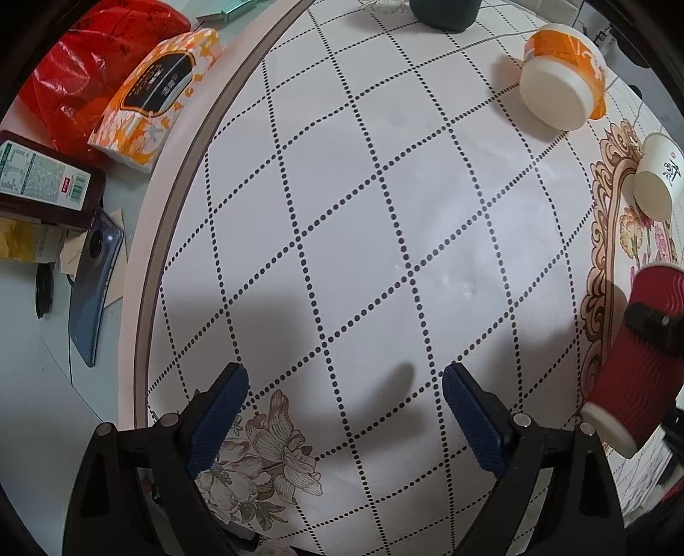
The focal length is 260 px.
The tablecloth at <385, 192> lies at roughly 150 millimeters from the camera.
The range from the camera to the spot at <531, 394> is 136 millimeters.
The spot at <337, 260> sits 152 millimeters from the camera.
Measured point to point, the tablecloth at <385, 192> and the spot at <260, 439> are 184 millimeters apart.
